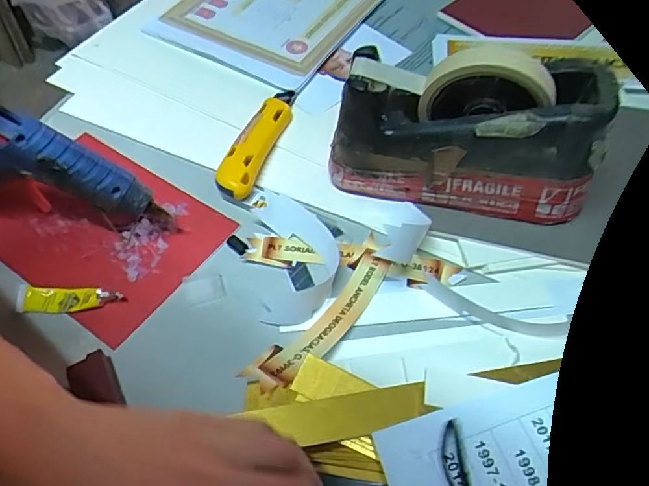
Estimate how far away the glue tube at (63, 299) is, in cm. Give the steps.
Edges: (17, 295), (122, 299)
Real size parallel to the image plane ≈ 7.9 cm
Size in the image = √((122 − 17)² + (299 − 295)²) = 105 px
Focal length ≈ 510 px
Depth = focal length × real size ÷ size in the image = 510 × 7.9 ÷ 105 = 38.4 cm
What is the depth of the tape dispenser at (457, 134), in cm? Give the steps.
Edges: (338, 110), (605, 152)
Real size parallel to the image plane ≈ 21.0 cm
Size in the image = √((605 − 338)² + (152 − 110)²) = 270 px
Depth = focal length × real size ÷ size in the image = 510 × 21.0 ÷ 270 = 39.7 cm
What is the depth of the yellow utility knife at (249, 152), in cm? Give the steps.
Edges: (293, 91), (232, 197)
Real size parallel to the image plane ≈ 11.4 cm
Size in the image = √((293 − 232)² + (197 − 91)²) = 122 px
Depth = focal length × real size ÷ size in the image = 510 × 11.4 ÷ 122 = 47.7 cm
